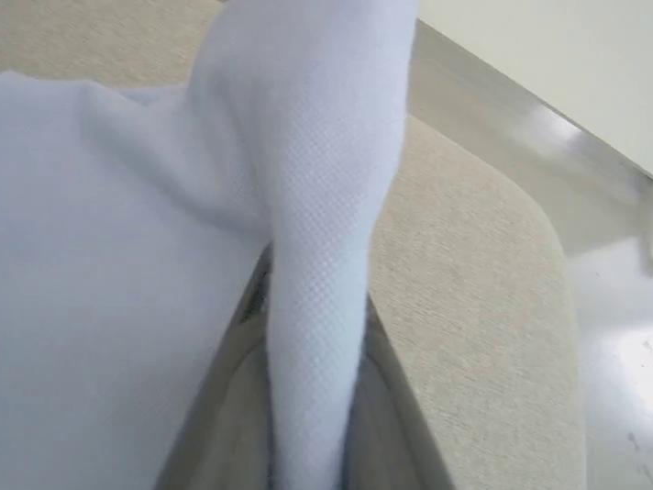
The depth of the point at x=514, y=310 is 36.7 centimeters.
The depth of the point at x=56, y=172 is 18.3 centimeters.
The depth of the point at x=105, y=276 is 17.8 centimeters.
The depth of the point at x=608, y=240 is 116.4 centimeters.
